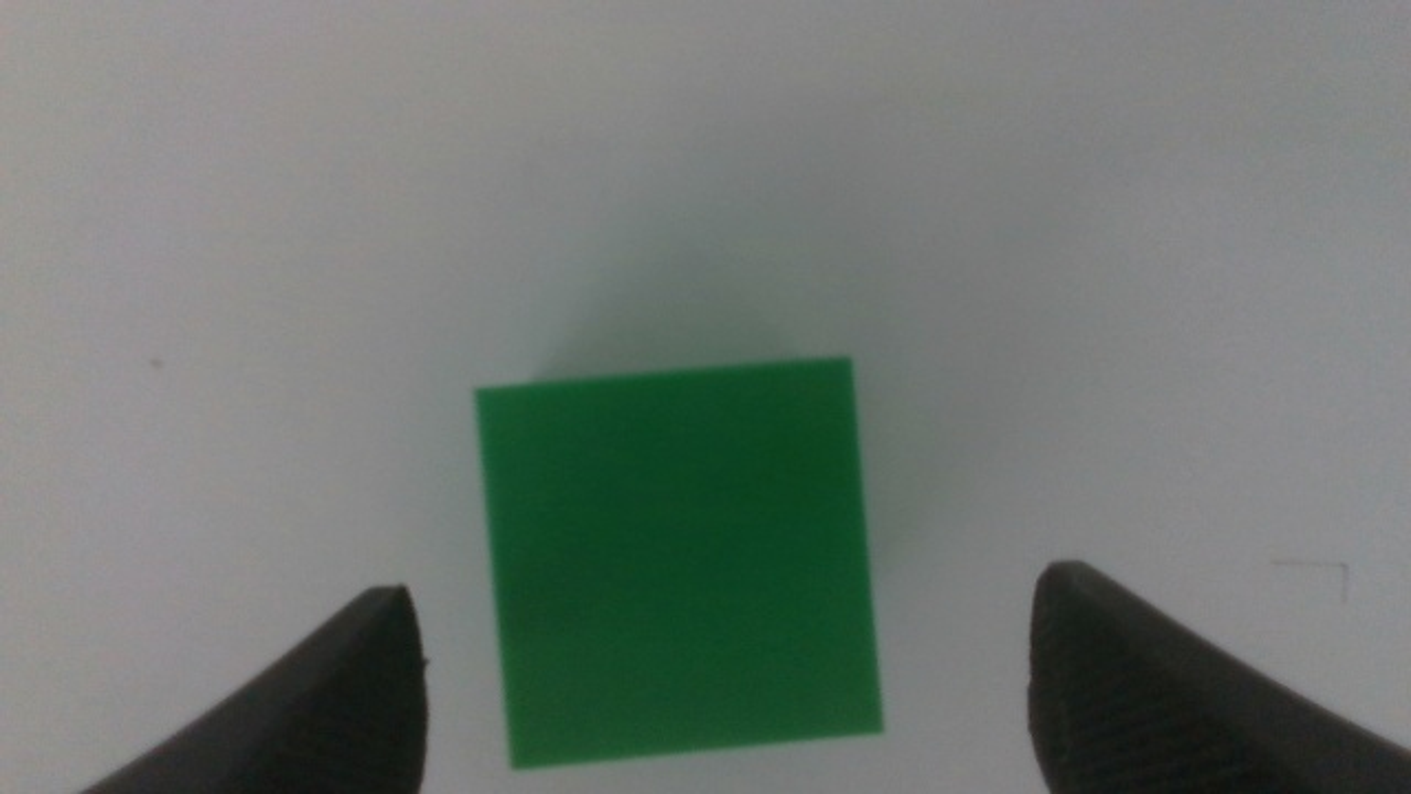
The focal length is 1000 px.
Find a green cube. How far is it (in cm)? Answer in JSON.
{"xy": [673, 477], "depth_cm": 15.3}
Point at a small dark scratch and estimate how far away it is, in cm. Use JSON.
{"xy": [1290, 561], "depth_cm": 18.9}
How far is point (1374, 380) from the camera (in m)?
0.189
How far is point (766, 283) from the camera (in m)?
0.179
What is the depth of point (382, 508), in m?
0.177
